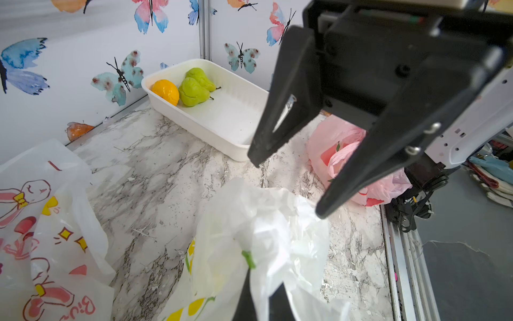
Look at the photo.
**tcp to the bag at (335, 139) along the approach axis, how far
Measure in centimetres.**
34.8 cm

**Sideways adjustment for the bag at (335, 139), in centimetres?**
Right: 18.5 cm

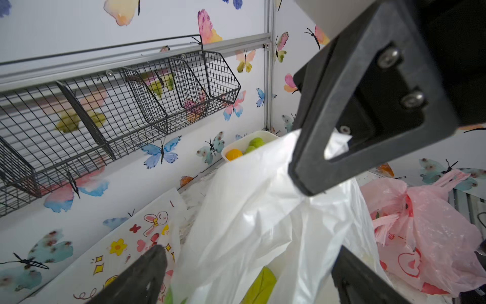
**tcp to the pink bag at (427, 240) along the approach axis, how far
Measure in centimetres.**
15.8 cm

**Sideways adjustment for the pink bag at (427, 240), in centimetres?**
Right: 34.8 cm

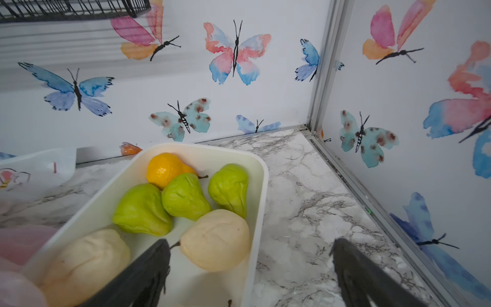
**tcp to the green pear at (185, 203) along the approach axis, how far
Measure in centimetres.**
14.0 cm

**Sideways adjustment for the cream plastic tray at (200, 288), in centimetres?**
Left: 6.4 cm

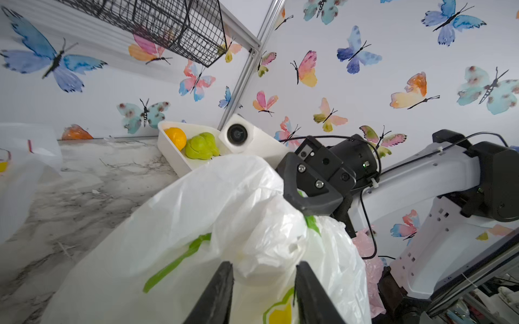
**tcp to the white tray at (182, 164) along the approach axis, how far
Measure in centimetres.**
33.9 cm

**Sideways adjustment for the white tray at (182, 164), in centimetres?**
Left: 19.5 cm

